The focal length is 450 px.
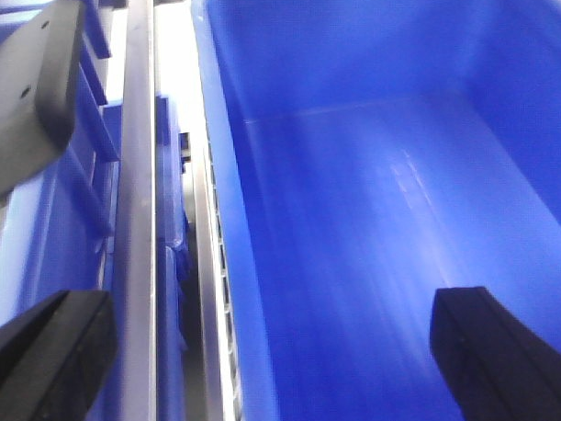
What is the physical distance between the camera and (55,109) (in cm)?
24.2

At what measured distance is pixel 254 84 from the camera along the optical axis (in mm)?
468

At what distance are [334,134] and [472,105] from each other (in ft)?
0.474

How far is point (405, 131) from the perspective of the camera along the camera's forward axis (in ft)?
1.560

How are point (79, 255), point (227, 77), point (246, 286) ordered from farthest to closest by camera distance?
point (227, 77)
point (79, 255)
point (246, 286)

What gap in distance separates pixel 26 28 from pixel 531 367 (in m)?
0.413

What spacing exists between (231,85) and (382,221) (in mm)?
206

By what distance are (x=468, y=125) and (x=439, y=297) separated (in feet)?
1.335

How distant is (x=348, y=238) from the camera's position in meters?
0.408

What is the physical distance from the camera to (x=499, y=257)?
404mm

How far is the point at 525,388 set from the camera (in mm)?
81

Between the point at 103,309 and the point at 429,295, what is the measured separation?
33.1 centimetres

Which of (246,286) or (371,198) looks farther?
(371,198)

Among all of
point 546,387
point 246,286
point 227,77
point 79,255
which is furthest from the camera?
point 227,77

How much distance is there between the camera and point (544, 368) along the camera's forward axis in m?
0.083

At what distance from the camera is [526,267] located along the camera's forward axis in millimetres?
401

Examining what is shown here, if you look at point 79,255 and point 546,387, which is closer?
point 546,387

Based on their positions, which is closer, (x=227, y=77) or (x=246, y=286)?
(x=246, y=286)

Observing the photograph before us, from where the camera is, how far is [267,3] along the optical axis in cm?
43.7

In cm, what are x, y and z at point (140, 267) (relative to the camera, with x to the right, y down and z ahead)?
(-12.1, 4.9, 38.9)

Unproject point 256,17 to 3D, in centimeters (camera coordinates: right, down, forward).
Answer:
(-2.4, -19.3, 44.2)

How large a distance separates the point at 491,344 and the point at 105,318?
0.084m

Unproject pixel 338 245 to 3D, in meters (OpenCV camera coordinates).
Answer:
(0.051, 0.031, 0.405)
